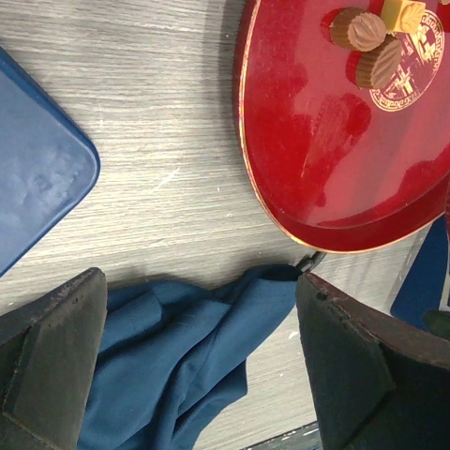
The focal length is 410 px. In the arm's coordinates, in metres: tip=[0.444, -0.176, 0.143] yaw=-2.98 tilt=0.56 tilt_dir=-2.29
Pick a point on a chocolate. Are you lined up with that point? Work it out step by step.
Chocolate: at (356, 27)
Spot straight below the gripper: (113, 165)
Gap right in the picture ≈ 0.151 m
Gap up in the picture ≈ 0.073 m
Picture right, in the arm's axes = (cos(yaw), sin(yaw)) = (cos(-2.98), sin(-2.98)) = (-0.987, -0.161)
Picture up, in the arm's axes = (-sin(yaw), cos(yaw)) = (0.161, -0.987)
Move = gap right · picture right + gap up · picture up = 0.151 · (-0.987, -0.161) + 0.073 · (0.161, -0.987) = (-0.137, -0.096) m
Target = tip + move = (0.444, -0.176) + (-0.137, -0.096) = (0.307, -0.272) m
Distance to move = √((-0.137)² + (-0.096)²) = 0.167 m
Lined up (within 0.02 m)? 0.167 ≥ 0.02, so no
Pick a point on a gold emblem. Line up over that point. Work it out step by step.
Gold emblem: at (397, 96)
Spot straight below the gripper: (113, 165)
Gap right in the picture ≈ 0.218 m
Gap up in the picture ≈ 0.022 m
Picture right, in the arm's axes = (cos(yaw), sin(yaw)) = (cos(-2.98), sin(-2.98)) = (-0.987, -0.161)
Picture up, in the arm's axes = (-sin(yaw), cos(yaw)) = (0.161, -0.987)
Move = gap right · picture right + gap up · picture up = 0.218 · (-0.987, -0.161) + 0.022 · (0.161, -0.987) = (-0.212, -0.057) m
Target = tip + move = (0.444, -0.176) + (-0.212, -0.057) = (0.232, -0.233) m
Distance to move = √((-0.212)² + (-0.057)²) = 0.220 m
Lined up already (within 0.02 m)? 0.220 ≥ 0.02, so no
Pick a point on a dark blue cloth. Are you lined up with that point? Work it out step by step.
Dark blue cloth: at (185, 330)
Spot straight below the gripper: (113, 165)
Gap right in the picture ≈ 0.032 m
Gap up in the picture ≈ -0.124 m
Picture right, in the arm's axes = (cos(yaw), sin(yaw)) = (cos(-2.98), sin(-2.98)) = (-0.987, -0.161)
Picture up, in the arm's axes = (-sin(yaw), cos(yaw)) = (0.161, -0.987)
Move = gap right · picture right + gap up · picture up = 0.032 · (-0.987, -0.161) + (-0.124) · (0.161, -0.987) = (-0.052, 0.117) m
Target = tip + move = (0.444, -0.176) + (-0.052, 0.117) = (0.392, -0.059) m
Distance to move = √((-0.052)² + 0.117²) = 0.128 m
Lined up (within 0.02 m)? 0.128 ≥ 0.02, so no
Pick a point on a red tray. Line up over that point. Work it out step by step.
Red tray: at (353, 150)
Spot straight below the gripper: (113, 165)
Gap right in the picture ≈ 0.189 m
Gap up in the picture ≈ -0.018 m, after correcting for the viewing angle (in raw pixels, the point is above the landing spot)
Picture right, in the arm's axes = (cos(yaw), sin(yaw)) = (cos(-2.98), sin(-2.98)) = (-0.987, -0.161)
Picture up, in the arm's axes = (-sin(yaw), cos(yaw)) = (0.161, -0.987)
Move = gap right · picture right + gap up · picture up = 0.189 · (-0.987, -0.161) + (-0.018) · (0.161, -0.987) = (-0.189, -0.013) m
Target = tip + move = (0.444, -0.176) + (-0.189, -0.013) = (0.255, -0.189) m
Distance to move = √((-0.189)² + (-0.013)²) = 0.189 m
Lined up already (within 0.02 m)? 0.189 ≥ 0.02, so no
